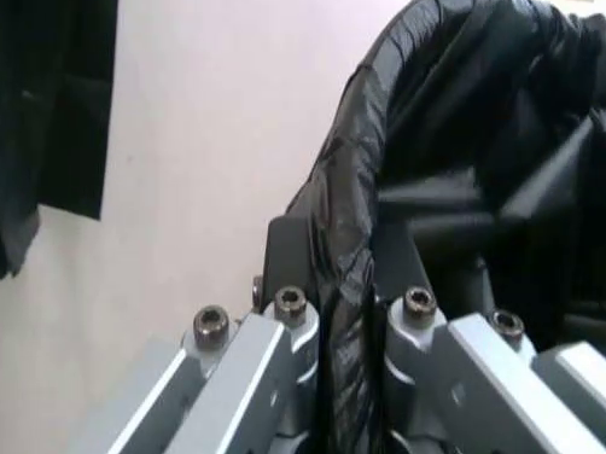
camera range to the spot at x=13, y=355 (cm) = 44.2
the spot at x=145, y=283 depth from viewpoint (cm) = 58.1
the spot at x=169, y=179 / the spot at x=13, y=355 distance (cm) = 25.1
